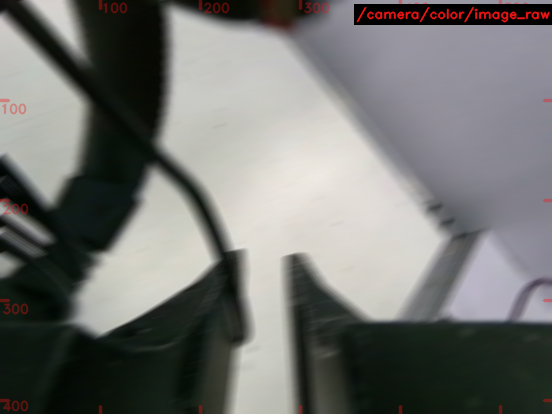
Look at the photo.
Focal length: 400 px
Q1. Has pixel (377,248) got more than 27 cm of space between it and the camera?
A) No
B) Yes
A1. B

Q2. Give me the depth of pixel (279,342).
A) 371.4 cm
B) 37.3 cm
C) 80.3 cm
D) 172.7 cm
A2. B

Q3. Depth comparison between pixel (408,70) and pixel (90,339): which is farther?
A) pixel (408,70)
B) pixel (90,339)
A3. A

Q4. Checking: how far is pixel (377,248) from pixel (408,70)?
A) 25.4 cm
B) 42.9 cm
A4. A

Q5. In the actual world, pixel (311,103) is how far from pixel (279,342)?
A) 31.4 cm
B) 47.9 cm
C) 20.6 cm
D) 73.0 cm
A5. A

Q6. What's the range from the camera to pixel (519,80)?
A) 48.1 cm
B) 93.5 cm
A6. A

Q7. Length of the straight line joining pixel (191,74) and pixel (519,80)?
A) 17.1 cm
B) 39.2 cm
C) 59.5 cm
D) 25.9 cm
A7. B

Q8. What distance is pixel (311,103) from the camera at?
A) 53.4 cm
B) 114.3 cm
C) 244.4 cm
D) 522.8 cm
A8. A

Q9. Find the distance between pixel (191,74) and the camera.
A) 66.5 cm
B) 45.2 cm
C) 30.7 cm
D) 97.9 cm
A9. B

